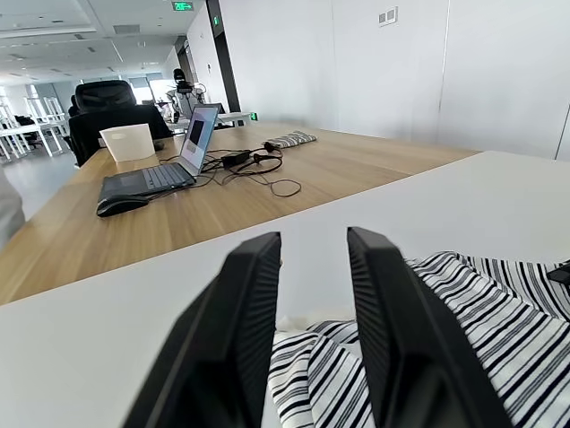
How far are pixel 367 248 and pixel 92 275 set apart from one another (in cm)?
49.9

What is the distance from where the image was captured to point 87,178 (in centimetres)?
105.1

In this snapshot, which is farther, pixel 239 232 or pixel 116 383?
pixel 239 232

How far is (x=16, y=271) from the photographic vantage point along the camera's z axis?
47.1 cm

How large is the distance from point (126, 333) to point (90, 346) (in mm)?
35

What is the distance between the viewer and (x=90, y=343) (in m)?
0.294

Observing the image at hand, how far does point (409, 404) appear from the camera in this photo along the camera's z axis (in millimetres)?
55

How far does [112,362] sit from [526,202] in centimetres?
63.2

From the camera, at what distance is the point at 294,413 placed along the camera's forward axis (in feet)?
0.631

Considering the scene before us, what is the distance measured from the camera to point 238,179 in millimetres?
827

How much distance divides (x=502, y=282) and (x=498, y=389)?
12.8cm

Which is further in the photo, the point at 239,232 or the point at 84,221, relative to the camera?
the point at 84,221

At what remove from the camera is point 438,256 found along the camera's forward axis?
33.1 cm

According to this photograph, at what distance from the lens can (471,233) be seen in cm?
38.6

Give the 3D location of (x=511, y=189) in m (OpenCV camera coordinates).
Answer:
(0.426, -0.045, 0.500)

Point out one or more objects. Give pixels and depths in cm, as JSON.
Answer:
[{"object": "laptop", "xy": [159, 173], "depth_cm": 91.5}]

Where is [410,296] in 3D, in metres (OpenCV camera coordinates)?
(0.029, 0.019, 0.062)

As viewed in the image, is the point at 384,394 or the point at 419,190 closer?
the point at 384,394
